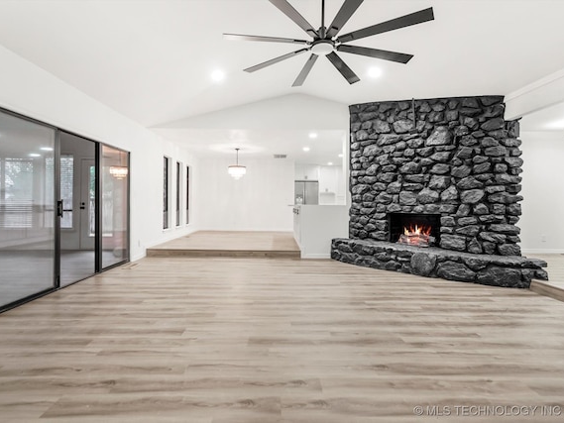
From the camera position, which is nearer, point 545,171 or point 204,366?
point 204,366

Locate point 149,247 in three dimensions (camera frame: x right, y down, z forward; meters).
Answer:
(-2.86, 0.77, 6.63)

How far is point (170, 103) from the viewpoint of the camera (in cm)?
548

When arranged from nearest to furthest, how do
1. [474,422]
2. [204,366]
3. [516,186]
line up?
[474,422], [204,366], [516,186]

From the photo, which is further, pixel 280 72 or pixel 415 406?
pixel 280 72

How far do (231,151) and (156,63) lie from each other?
5080mm

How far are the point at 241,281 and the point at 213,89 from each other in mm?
3235

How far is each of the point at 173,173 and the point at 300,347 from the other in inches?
272

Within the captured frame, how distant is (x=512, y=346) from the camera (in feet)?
8.32

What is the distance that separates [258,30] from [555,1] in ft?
9.72

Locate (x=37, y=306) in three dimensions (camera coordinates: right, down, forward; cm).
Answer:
(-269, 104, 336)

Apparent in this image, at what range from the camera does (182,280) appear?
4.54 m

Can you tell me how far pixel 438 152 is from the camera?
5.35 metres

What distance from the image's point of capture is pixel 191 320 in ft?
9.85

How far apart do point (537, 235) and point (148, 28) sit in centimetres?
779

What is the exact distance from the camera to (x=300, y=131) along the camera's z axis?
6.44 metres

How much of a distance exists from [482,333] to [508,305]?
117 centimetres

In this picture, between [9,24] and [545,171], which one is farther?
[545,171]

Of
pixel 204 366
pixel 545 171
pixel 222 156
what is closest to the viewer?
pixel 204 366

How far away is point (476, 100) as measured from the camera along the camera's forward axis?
5148mm

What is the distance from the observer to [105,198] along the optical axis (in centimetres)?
511

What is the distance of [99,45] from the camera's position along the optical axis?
3403mm

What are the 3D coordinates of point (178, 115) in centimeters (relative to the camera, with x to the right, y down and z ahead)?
(-205, -191, 614)
